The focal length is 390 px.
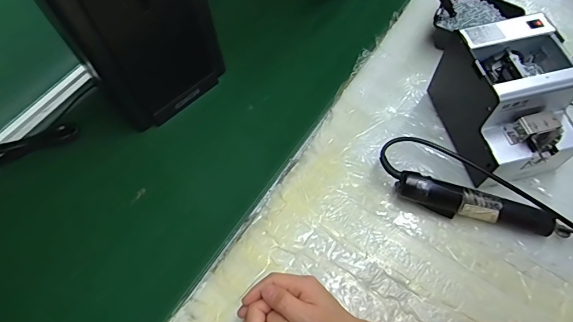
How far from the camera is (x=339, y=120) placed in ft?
2.031

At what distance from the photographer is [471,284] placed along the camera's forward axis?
1.627 ft

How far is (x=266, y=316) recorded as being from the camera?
0.429 meters

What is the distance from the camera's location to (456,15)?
2.091ft

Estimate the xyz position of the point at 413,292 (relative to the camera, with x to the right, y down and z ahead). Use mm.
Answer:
(161, 166, 495)

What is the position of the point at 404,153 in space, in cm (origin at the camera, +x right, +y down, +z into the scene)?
(17.8, -1.2, 58.4)

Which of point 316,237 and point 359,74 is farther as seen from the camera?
point 359,74

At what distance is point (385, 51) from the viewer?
0.682 m

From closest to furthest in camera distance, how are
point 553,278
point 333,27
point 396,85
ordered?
point 553,278 → point 396,85 → point 333,27

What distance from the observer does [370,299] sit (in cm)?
49.5

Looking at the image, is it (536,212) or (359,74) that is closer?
(536,212)

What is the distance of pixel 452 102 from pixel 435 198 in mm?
150

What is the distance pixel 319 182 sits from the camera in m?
0.571

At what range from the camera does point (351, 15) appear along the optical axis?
0.922 m

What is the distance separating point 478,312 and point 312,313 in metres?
0.223

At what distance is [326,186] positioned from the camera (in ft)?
1.863

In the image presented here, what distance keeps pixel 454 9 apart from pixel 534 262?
41.5 cm

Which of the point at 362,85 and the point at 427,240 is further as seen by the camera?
the point at 362,85

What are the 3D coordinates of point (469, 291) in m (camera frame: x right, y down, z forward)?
(0.231, 0.165, 0.491)

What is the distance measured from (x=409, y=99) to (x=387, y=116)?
5.3 cm

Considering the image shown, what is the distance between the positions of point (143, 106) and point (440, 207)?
46.7cm

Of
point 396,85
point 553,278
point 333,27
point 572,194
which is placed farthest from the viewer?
point 333,27

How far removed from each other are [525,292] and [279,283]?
313 millimetres
